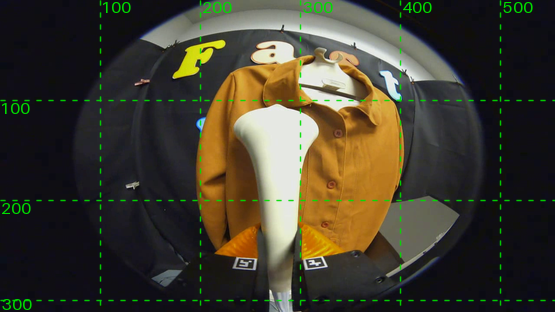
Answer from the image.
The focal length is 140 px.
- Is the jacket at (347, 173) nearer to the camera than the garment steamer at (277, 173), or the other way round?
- The garment steamer
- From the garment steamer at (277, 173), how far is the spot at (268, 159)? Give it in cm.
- 1.4 cm
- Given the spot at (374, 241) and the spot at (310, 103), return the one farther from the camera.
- The spot at (374, 241)
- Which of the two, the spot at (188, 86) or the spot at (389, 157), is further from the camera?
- The spot at (188, 86)
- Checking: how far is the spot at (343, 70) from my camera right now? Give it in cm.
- 23.3 cm
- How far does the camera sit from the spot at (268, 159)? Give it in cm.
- 10.8 cm
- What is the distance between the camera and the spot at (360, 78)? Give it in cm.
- 21.3 cm
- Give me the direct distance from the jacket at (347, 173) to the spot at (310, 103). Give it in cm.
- 14.9 cm
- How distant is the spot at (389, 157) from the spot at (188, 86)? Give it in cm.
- 84.2 cm
